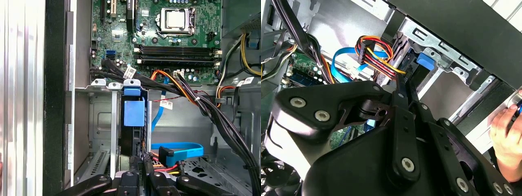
### checking depth order, the disk at (134, 122) or the point at (87, 74) nearer the camera?
1: the disk at (134, 122)
2: the point at (87, 74)
1: the disk at (134, 122)

### camera to the point at (52, 115) distance pls
1: 6.9 cm
2: 14.8 cm
3: 3.2 cm
4: 1.5 cm
2: 14.8 cm

### the camera and the point at (122, 55) less than 20 cm apart?
1: Yes
2: No
2: No

### In this picture, how far from the camera is the point at (183, 172)?
1: 16.5 cm
2: 9.5 cm
1: 16.5 cm

### Give the depth of the point at (216, 142) relative to the camera.
1: 26.9 cm
2: 15.4 cm
1: 26.9 cm

### Determine the distance from the point at (52, 115) to the disk at (134, 122).
1: 2.5 cm
2: 4.4 cm
3: 1.4 cm
4: 7.8 cm
4: 7.8 cm

### Find the distance between the point at (146, 12) and the camera.
1: 17.4 cm
2: 30.3 cm
2: 30.3 cm

### Along the viewing direction, how far away is the point at (179, 158)?
1: 3.5 cm
2: 7.6 cm
3: 16.6 cm
4: 36.3 cm
3: 16.6 cm

